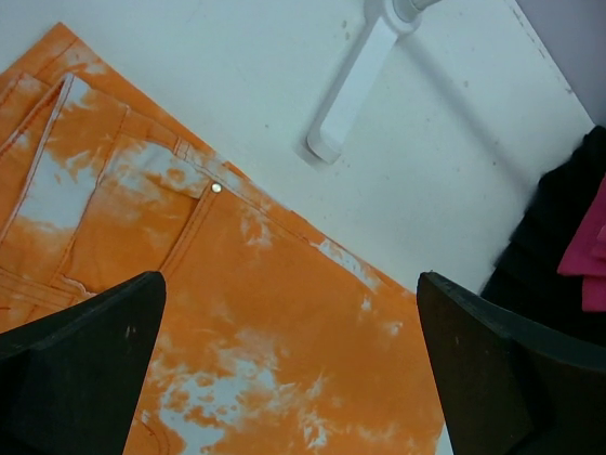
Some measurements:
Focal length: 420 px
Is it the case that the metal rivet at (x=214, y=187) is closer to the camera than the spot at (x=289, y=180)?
yep

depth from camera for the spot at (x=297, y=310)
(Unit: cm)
It's 34.6 cm away.

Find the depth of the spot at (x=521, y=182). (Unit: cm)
The spot at (x=521, y=182) sits about 57.1 cm away.

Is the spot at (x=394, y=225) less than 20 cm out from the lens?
nope

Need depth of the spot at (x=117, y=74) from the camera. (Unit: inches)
12.2 in from the camera.

